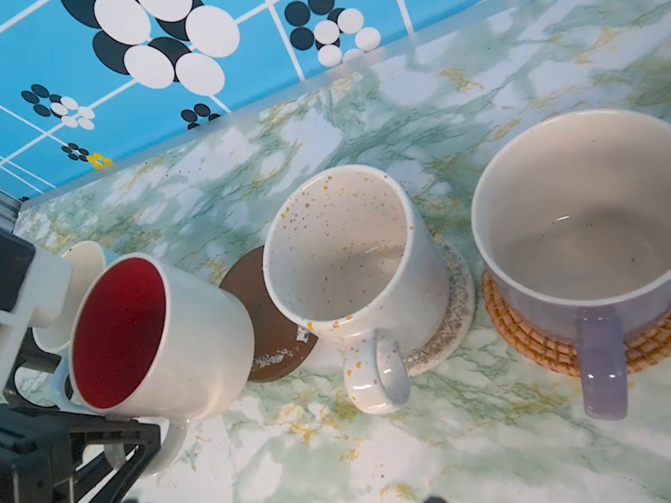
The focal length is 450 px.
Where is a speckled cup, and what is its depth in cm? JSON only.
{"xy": [371, 317], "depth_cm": 22.3}
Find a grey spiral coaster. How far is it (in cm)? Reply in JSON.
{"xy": [429, 356], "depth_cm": 28.7}
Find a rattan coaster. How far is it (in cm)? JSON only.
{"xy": [666, 337], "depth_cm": 22.8}
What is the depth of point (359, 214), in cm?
29.0
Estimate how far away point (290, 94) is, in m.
0.47
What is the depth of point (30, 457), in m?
0.17
